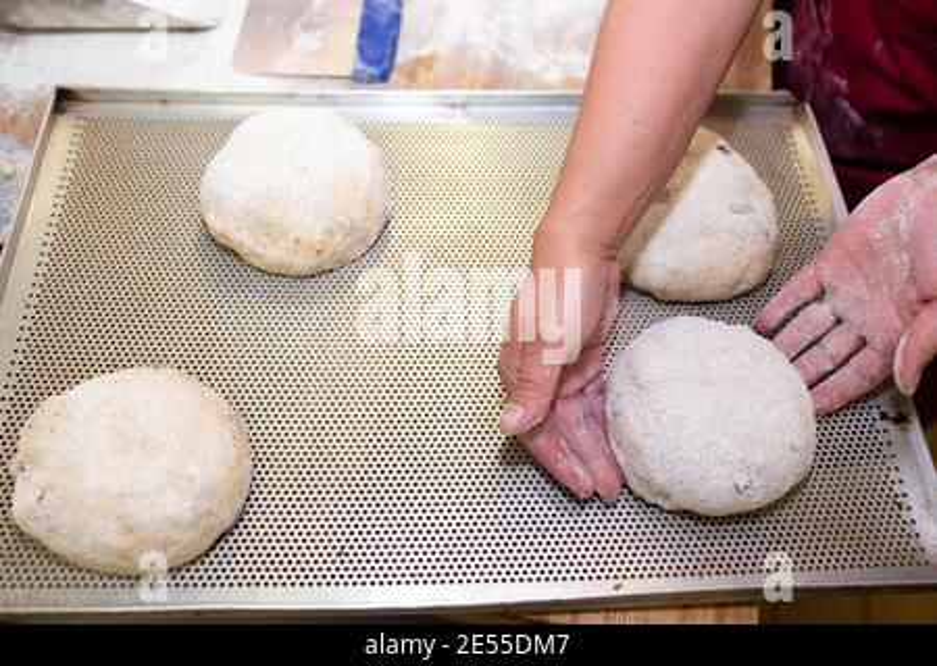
From the lens, the floured dough ball at (132, 471) is about 0.85 m away.
The point at (867, 34) sits 1.04 m from the camera.
The segment joining the point at (579, 565) and the floured dough ball at (132, 471) has a length of 0.29 m.
Looking through the camera, the point at (686, 67) is about 0.82 m away.
The range from the camera to the point at (579, 565) is 0.87 m.
Looking through the camera, the point at (223, 53) is about 1.12 m away.
